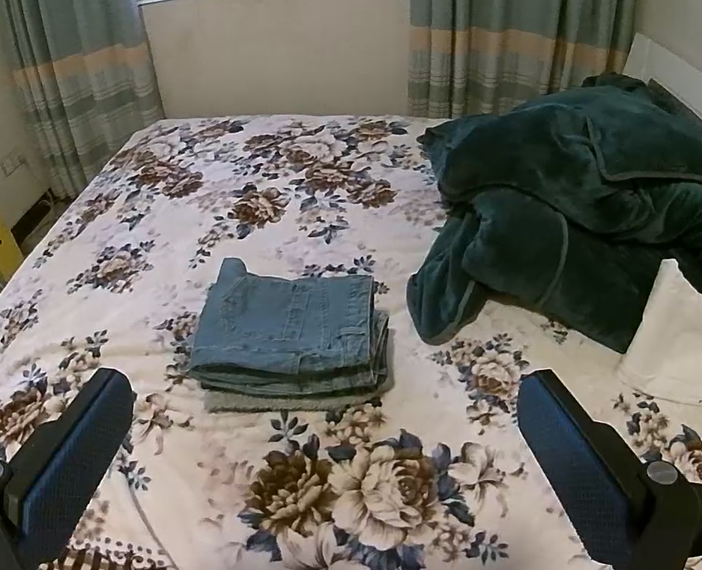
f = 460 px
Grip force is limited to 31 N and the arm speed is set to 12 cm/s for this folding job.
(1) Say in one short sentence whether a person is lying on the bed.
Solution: No, nobody is lying on the bed.
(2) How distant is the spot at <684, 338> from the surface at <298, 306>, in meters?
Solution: 0.778m
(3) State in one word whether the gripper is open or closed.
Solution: Open
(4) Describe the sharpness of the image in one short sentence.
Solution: The image is slightly soft and grainy, but the main objects are clear.
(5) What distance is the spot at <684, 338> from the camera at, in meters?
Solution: 0.763m
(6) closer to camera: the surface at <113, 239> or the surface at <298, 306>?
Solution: the surface at <298, 306>
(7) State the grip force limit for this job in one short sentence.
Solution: The grip force limit is 31 N.
